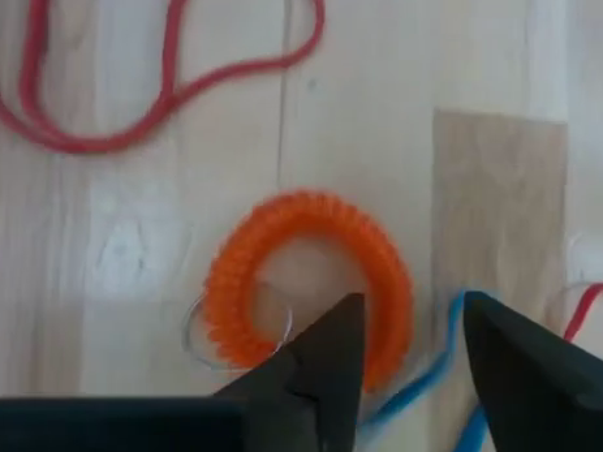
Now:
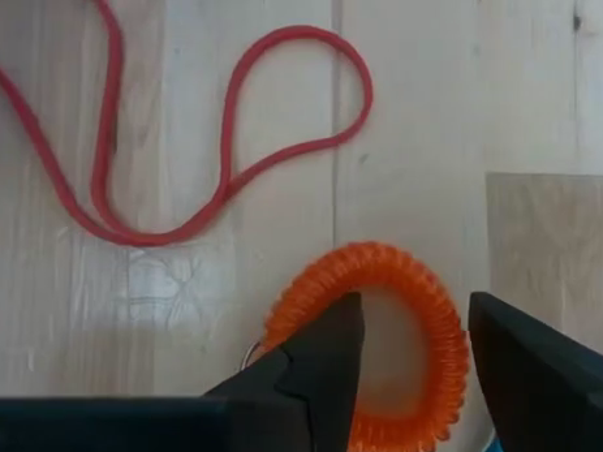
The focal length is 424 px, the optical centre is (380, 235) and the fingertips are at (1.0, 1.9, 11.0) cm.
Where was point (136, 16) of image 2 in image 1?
out of view
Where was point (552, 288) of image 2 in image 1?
[492, 227]
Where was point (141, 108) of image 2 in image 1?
[75, 9]
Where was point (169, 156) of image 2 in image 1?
[108, 65]
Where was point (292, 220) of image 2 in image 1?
[236, 137]
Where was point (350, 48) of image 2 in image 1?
out of view
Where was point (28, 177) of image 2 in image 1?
out of view
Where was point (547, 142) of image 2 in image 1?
[495, 86]
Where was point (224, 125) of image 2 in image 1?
[168, 32]
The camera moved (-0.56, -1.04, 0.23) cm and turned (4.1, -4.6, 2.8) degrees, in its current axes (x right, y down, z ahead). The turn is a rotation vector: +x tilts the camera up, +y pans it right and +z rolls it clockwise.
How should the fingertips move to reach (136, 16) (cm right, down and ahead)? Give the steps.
Match in image 1: out of view, so can't triangulate
Depth by eye ≈ 9.8 cm
Right of the camera = (x − centre x) × depth ÷ focal length = (136 − 380) × 9.8 ÷ 424 = -5.6 cm
Down from the camera = (y − centre y) × depth ÷ focal length = (16 − 235) × 9.8 ÷ 424 = -5.1 cm
From the fingertips = (right, down, depth) − fingertips = (-5.6, -5.1, 9.8) − (1.0, 1.9, 11.0) = (-6.6, -7.0, -1.2) cm
If I closed now, would that point be between the fingertips? no
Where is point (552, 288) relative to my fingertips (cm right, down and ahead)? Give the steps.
Match in image 1: (492, 227)
Lens distortion: small
Corrected for the turn = (492, 227) rotated by (-4.1, 4.6, -2.8) degrees = (530, 251)
Shift in y = 251 − 288 = -37 px
Pixels from centre = 251 − 235 = 16 px
Depth = (focal length × move down − pixels from centre × move ahead) ÷ shift = (424 × (-1.04) − 16 × 0.23) ÷ (-37) = (-440.96 − 3.68) ÷ (-37) = -444.64 ÷ (-37) = 12.0 cm
Right of the camera = (x − centre x) × depth ÷ focal length = (552 − 380) × 12.0 ÷ 424 = 4.9 cm
Down from the camera = (y − centre y) × depth ÷ focal length = (288 − 235) × 12.0 ÷ 424 = 1.5 cm
From the fingertips = (right, down, depth) − fingertips = (4.9, 1.5, 12.0) − (1.0, 1.9, 11.0) = (3.9, -0.4, 1.0) cm
If I closed now, would that point be between the fingertips? maybe
